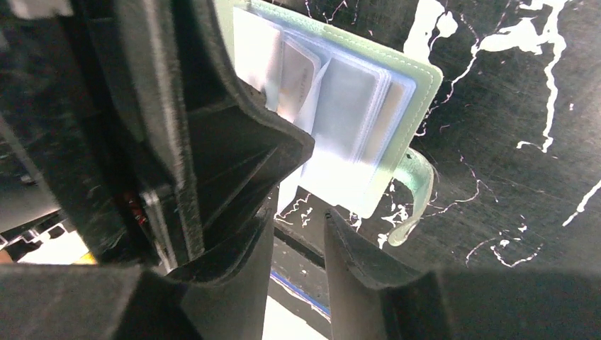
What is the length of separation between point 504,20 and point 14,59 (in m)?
0.136

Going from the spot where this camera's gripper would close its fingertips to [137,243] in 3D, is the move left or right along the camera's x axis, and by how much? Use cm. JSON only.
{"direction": "left", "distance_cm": 4.9}

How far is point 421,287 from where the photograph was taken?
3.5cm

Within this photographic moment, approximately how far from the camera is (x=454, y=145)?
5.61 inches

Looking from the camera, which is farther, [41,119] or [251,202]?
[251,202]

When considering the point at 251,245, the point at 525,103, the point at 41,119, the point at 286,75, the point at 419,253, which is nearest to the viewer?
the point at 41,119

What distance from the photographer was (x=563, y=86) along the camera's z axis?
108 millimetres

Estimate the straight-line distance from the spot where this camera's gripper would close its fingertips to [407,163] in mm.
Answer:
62

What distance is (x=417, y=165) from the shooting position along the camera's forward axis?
0.155 meters

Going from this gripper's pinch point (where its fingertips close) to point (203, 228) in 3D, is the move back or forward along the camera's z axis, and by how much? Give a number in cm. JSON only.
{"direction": "back", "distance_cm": 4.9}

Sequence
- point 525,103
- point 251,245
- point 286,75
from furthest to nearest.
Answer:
point 286,75 → point 525,103 → point 251,245

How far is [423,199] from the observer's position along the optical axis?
0.522 ft

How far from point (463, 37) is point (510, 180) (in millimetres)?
68

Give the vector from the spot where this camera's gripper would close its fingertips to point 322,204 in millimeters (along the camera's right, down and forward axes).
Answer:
(17, 3, 71)

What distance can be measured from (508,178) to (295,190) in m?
0.131

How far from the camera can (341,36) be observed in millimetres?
138

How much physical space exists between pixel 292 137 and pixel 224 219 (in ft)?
0.141

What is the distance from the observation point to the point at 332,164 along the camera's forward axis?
17.9cm

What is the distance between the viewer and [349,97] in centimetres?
14.8

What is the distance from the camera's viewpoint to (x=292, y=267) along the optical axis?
304mm

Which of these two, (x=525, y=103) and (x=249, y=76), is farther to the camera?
(x=249, y=76)

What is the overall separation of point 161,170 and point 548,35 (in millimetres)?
130

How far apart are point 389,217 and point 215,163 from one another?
0.418 ft

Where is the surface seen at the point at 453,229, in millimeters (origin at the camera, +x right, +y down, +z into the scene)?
(85, 32, 170)

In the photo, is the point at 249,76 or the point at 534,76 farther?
the point at 249,76

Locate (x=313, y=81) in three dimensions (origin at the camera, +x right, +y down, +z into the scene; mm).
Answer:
(6, -45, 149)

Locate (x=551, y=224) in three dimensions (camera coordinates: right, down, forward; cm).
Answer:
(11.4, 2.4, 13.9)
